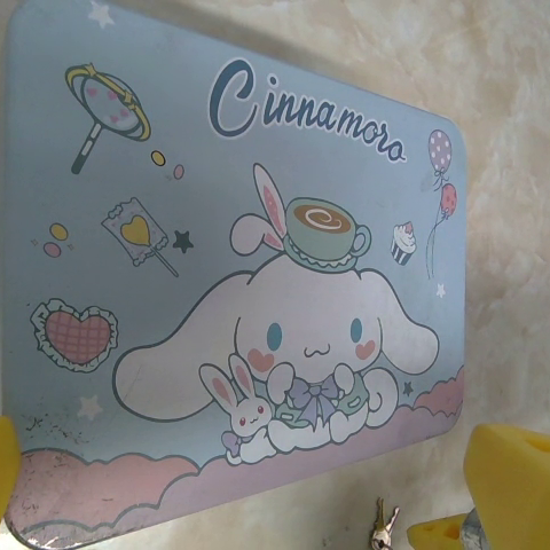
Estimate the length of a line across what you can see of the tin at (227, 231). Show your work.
Actual span ≈ 12.8 cm
Opposite edges: (226, 501), (229, 45)
Span in the image = √((229 − 226)² + (501 − 45)²) = 456 px
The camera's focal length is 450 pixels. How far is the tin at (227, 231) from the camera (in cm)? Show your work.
Depth = focal length × actual span ÷ span in the image = 450 × 12.8 ÷ 456 = 12.6 cm
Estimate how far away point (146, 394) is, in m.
0.113
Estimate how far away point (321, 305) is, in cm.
14.5
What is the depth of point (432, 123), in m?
0.176
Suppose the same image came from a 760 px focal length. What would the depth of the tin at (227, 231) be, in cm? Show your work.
Depth = focal length × actual span ÷ span in the image = 760 × 12.8 ÷ 456 = 21.3 cm
